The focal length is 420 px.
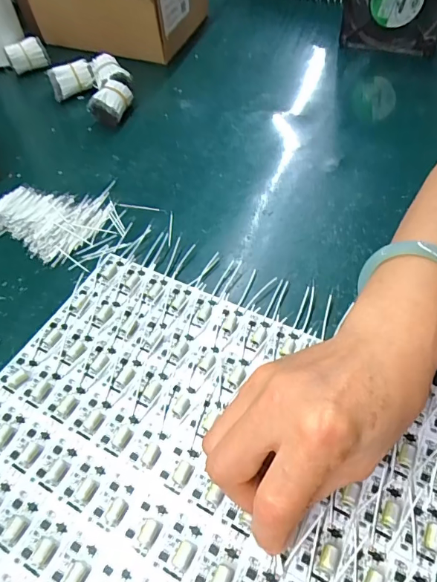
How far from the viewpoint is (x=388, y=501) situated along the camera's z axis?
0.772 feet

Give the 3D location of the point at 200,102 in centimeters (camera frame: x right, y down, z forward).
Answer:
(-2.1, -21.9, 48.8)

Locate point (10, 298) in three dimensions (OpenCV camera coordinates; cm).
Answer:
(-16.8, 0.6, 34.0)

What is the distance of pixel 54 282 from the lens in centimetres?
34.7

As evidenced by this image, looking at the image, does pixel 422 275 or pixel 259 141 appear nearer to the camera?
pixel 422 275

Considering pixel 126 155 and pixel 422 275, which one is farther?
pixel 126 155

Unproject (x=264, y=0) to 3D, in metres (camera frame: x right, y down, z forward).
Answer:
(0.071, -0.445, 0.645)

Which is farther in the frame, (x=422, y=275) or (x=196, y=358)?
(x=196, y=358)

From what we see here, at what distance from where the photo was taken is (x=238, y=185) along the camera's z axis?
0.41 metres

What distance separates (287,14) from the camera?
1.989ft

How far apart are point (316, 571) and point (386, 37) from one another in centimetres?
59.0

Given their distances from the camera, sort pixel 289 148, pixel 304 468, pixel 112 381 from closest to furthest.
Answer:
pixel 304 468 → pixel 112 381 → pixel 289 148

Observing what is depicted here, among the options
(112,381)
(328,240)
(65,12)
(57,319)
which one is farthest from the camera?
(65,12)

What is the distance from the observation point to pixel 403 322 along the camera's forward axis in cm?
22.4

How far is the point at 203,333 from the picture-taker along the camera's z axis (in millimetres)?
312

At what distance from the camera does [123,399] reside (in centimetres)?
28.2

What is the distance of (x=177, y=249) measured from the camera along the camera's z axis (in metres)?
0.36

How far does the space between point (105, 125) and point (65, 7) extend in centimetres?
17.4

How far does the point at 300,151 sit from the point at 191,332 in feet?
0.77

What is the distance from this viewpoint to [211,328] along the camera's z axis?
1.032 ft

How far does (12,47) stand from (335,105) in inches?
15.89

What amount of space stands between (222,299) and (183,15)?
0.43 m

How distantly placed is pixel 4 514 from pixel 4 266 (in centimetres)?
19.8
